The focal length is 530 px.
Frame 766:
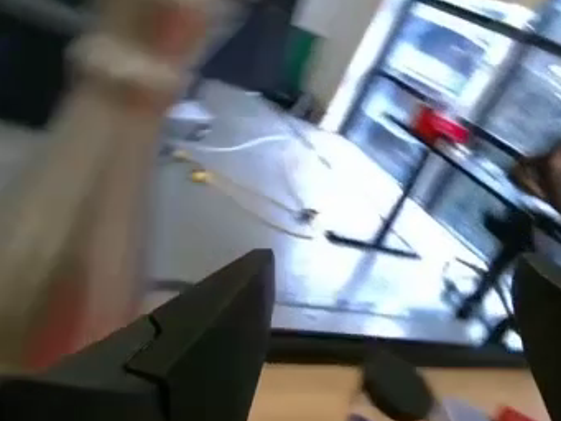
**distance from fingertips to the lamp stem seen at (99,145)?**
10 cm

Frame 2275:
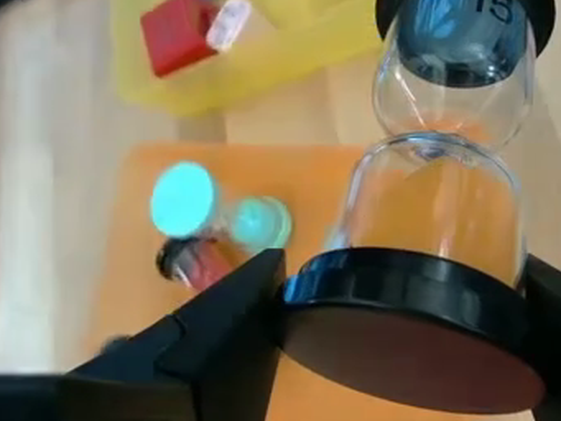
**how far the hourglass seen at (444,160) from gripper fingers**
3 cm

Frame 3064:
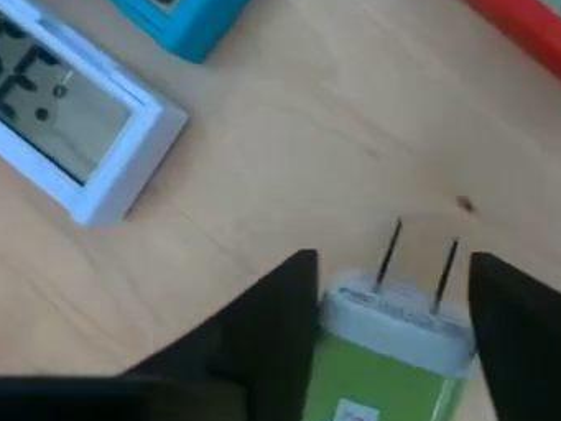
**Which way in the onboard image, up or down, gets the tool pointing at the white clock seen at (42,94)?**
up

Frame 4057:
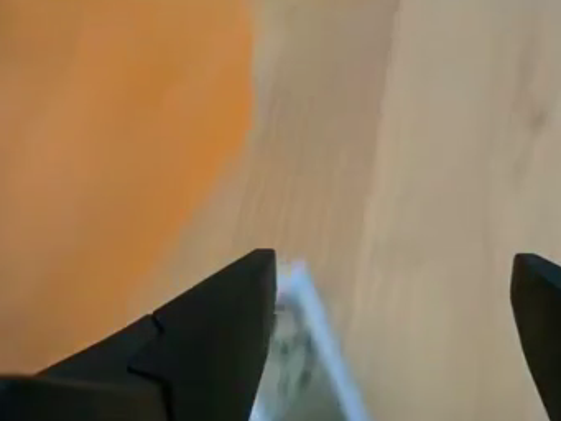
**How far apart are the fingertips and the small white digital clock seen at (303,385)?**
8 cm

